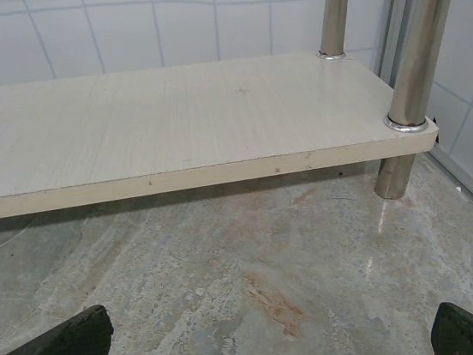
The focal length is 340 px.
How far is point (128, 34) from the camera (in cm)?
40.6
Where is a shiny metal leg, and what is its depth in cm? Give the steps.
Pixel: (395, 169)
Opposite edges: (379, 170), (408, 179)
Size in pixels = √((408 − 379)² + (179 − 170)²) = 30 px
Real size ≈ 2.4 cm
Depth = focal length × real size / size in pixels = 340 × 2.4 / 30 = 27.2 cm
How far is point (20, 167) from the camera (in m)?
0.222
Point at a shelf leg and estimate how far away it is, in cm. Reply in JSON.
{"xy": [418, 64], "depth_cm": 21.8}
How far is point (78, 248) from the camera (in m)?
0.252
